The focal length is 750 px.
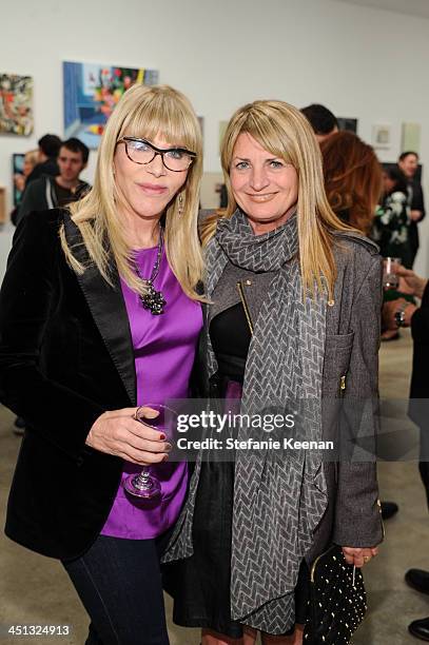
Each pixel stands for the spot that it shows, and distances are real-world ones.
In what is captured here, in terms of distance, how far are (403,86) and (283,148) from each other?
8.82 metres

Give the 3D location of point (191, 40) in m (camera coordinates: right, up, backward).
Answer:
(-0.25, 3.07, -8.12)

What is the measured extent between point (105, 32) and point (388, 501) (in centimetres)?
555

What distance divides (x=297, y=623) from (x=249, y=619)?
0.15 metres

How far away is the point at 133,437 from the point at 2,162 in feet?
20.6

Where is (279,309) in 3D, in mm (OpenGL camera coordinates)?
(165, 33, -1886)

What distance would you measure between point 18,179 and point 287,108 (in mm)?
5857

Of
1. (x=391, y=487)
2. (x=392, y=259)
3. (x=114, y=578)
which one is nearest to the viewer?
(x=114, y=578)

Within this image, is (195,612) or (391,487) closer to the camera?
(195,612)

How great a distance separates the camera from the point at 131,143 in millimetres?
1754

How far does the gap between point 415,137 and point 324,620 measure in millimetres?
9285

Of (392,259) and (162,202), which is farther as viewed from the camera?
(392,259)

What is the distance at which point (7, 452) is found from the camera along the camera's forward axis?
16.0 ft

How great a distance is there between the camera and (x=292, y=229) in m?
1.93

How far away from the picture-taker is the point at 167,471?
1873 millimetres

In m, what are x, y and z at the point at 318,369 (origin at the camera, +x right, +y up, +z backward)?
(0.26, -0.12, -1.84)

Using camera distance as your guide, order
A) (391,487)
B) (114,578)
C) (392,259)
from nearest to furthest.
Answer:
(114,578)
(392,259)
(391,487)

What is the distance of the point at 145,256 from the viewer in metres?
1.86

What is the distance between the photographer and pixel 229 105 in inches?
336

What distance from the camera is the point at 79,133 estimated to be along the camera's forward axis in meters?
7.56

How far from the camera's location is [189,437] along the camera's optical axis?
73.7 inches

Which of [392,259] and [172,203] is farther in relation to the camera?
[392,259]

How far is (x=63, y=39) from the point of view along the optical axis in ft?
24.2
